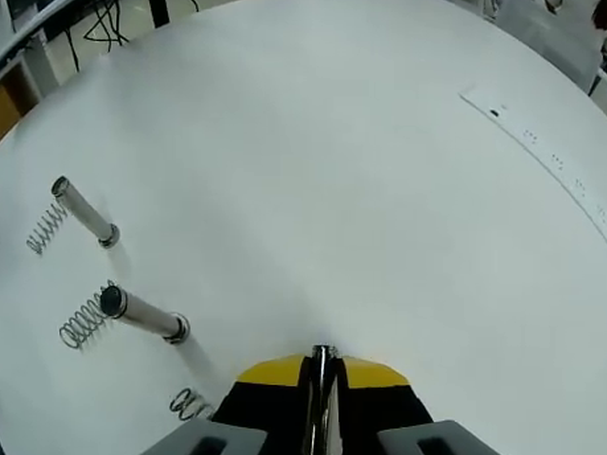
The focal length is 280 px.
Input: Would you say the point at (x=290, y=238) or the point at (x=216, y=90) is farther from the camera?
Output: the point at (x=216, y=90)
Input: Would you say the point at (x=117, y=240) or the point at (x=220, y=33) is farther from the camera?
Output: the point at (x=220, y=33)
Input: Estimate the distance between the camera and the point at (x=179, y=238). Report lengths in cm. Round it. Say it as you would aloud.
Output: sixteen centimetres
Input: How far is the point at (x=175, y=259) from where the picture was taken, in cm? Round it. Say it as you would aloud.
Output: fifteen centimetres
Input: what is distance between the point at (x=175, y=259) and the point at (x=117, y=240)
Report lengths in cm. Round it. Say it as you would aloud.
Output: five centimetres
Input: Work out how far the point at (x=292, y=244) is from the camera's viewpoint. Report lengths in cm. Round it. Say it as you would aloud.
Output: sixteen centimetres
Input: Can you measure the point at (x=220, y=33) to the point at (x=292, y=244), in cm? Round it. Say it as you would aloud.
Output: thirty-three centimetres
